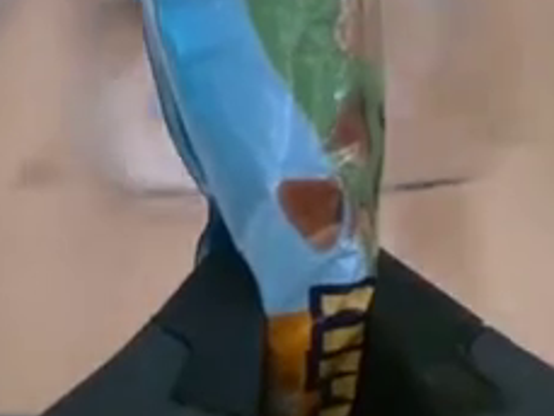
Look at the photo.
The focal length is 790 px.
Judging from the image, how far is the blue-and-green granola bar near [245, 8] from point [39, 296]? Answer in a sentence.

I get 12.5 in.

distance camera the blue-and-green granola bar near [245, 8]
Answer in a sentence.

It's roughly 3.1 in from the lens.

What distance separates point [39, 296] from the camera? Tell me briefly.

14.6 in or so.

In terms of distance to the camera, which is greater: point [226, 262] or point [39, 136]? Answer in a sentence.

Point [39, 136], it's more distant.

